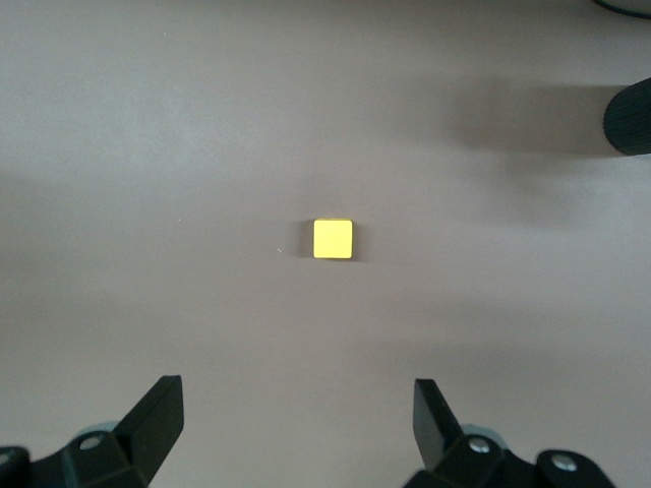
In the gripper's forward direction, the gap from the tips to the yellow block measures 35.8 centimeters.
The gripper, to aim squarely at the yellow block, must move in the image up.
